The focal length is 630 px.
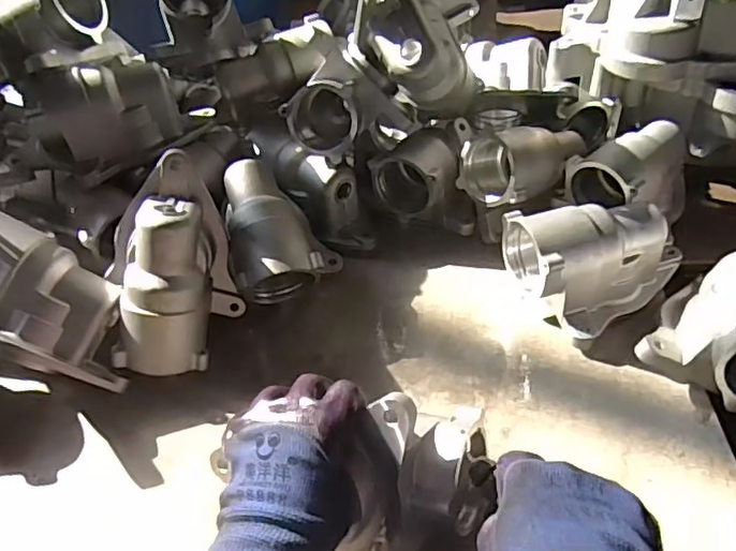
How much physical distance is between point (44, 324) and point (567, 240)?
1.450 feet

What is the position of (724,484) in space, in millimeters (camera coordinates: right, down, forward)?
(259, 151, 455)

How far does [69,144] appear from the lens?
622 millimetres

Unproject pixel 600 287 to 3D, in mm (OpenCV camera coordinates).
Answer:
(206, 11, 556)

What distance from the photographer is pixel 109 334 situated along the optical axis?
21.47 inches

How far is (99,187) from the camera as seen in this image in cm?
63.4

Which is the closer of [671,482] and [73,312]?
[671,482]

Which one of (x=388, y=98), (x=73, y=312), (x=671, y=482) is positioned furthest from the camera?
(x=388, y=98)

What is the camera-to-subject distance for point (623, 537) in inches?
12.45

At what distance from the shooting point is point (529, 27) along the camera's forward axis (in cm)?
111.9

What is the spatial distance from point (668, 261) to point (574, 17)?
1.101ft

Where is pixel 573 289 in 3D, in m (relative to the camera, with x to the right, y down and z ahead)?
(0.177, 0.012, 0.541)

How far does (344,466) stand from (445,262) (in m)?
0.327

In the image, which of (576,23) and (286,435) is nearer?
(286,435)

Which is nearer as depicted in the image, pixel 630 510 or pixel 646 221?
pixel 630 510

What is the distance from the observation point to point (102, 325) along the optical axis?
0.538 meters

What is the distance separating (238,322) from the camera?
2.018ft

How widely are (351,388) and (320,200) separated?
311 mm

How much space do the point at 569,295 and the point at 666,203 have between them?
0.208 m

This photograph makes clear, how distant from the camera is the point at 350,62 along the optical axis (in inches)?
25.76

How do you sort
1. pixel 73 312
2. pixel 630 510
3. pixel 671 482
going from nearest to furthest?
pixel 630 510
pixel 671 482
pixel 73 312

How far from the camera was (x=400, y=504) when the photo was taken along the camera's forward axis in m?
0.382

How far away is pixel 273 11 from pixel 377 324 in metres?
0.762
